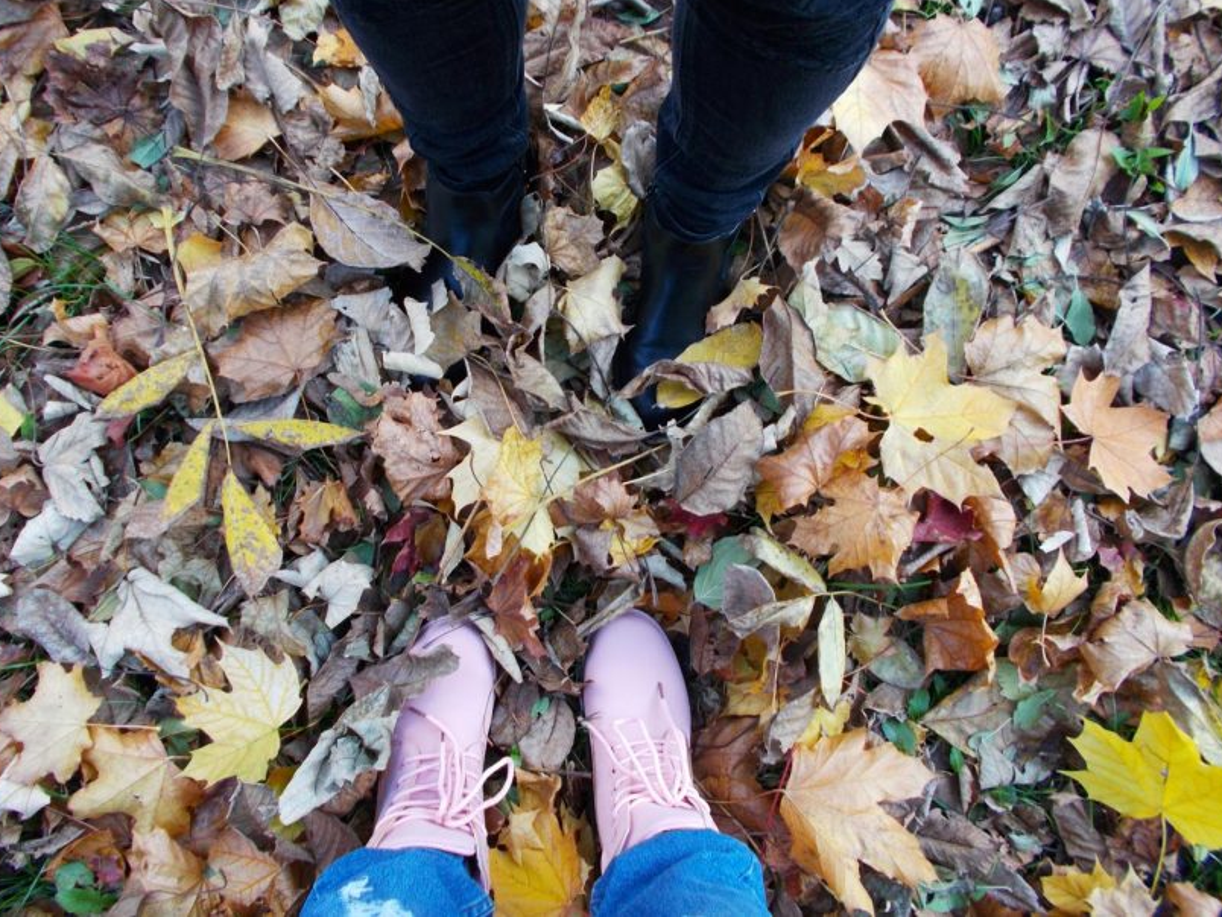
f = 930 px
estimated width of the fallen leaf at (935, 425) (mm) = 119
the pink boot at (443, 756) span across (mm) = 108
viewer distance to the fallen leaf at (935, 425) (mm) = 834
